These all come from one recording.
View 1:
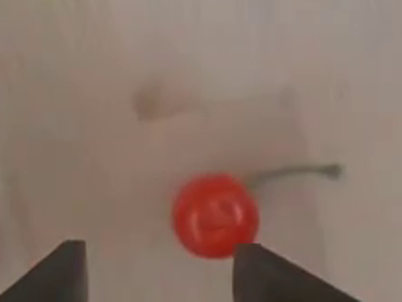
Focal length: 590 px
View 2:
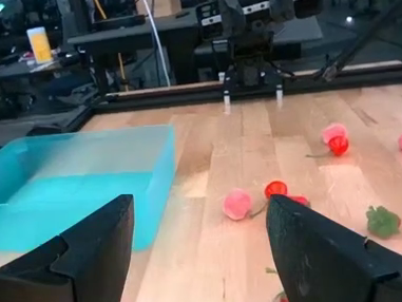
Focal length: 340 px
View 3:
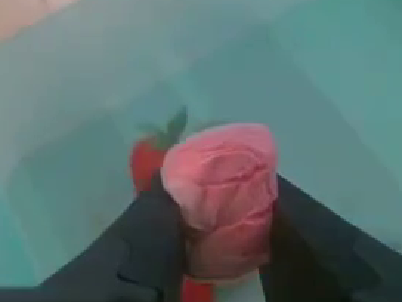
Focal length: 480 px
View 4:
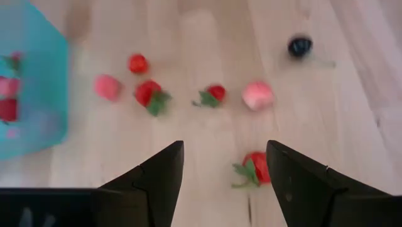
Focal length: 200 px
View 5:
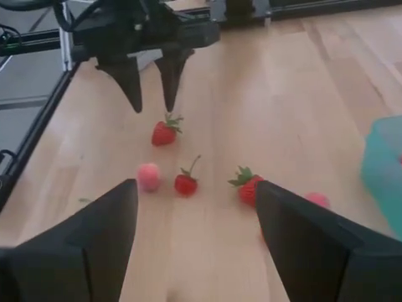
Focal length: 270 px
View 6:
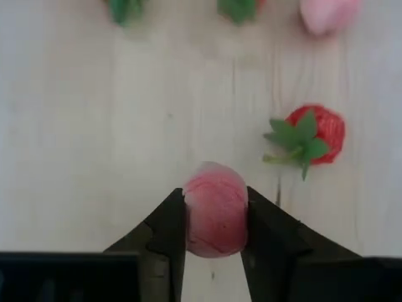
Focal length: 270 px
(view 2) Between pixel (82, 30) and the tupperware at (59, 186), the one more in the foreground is the tupperware at (59, 186).
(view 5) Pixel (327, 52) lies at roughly fifty centimetres from the camera.
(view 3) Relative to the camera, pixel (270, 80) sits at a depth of twenty-four centimetres.
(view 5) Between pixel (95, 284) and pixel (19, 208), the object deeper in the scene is pixel (19, 208).
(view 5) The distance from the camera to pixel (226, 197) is thirty-two centimetres.
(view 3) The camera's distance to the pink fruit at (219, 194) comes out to nine centimetres.
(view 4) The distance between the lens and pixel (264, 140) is twenty-one centimetres.
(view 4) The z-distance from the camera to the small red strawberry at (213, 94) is twenty-two centimetres.
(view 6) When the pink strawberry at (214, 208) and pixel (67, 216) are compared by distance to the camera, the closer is the pink strawberry at (214, 208).
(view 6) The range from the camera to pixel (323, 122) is fourteen centimetres.
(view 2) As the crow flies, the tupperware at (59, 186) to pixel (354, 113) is forty-nine centimetres.
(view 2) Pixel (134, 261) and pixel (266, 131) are thirty-three centimetres apart.
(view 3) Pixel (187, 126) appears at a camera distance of twenty-three centimetres.
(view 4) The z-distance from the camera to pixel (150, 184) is seven centimetres.
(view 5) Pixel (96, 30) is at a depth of twenty-five centimetres.
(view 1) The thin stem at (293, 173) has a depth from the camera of nineteen centimetres.
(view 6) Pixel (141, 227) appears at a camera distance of seven centimetres.
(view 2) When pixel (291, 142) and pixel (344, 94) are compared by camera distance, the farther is pixel (344, 94).
